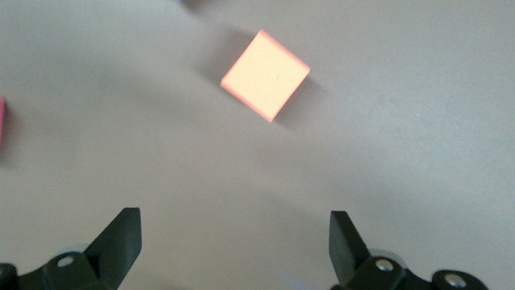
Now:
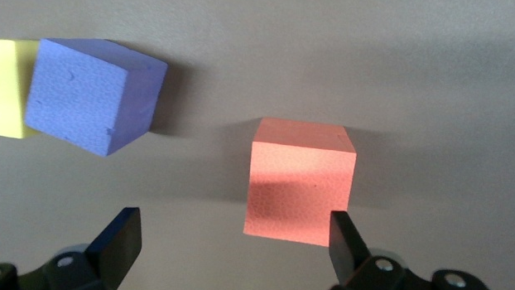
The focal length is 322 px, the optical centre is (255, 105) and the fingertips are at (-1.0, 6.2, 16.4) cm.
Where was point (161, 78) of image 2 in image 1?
out of view
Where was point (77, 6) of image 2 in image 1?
out of view
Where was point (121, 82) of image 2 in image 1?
out of view
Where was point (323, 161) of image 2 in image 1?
[288, 64]
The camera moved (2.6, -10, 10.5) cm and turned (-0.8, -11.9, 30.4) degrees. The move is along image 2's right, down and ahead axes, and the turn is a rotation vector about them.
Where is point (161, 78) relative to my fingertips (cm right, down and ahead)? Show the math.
In image 1: out of view, so can't triangulate
Depth ≈ 24.4 cm
Right of the camera = (x - centre x) × depth / focal length = (161 - 255) × 24.4 / 322 = -7.1 cm
Down from the camera = (y - centre y) × depth / focal length = (78 - 105) × 24.4 / 322 = -2.0 cm
From the fingertips = (right, down, depth) - fingertips = (-7.1, -2.0, 24.4) - (-1.0, 6.2, 16.4) = (-6.1, -8.2, 8.0) cm
If I closed now, would that point be between the fingertips? no
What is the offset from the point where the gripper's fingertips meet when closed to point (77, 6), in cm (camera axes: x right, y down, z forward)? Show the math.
In image 1: out of view, so can't triangulate
Depth ≈ 24.9 cm
Right of the camera ≈ -14.0 cm
Down from the camera ≈ -7.8 cm
From the fingertips = (right, down, depth) - fingertips = (-14.0, -7.8, 24.9) - (-1.0, 6.2, 16.4) = (-13.0, -14.0, 8.5) cm
If I closed now, would that point be between the fingertips? no
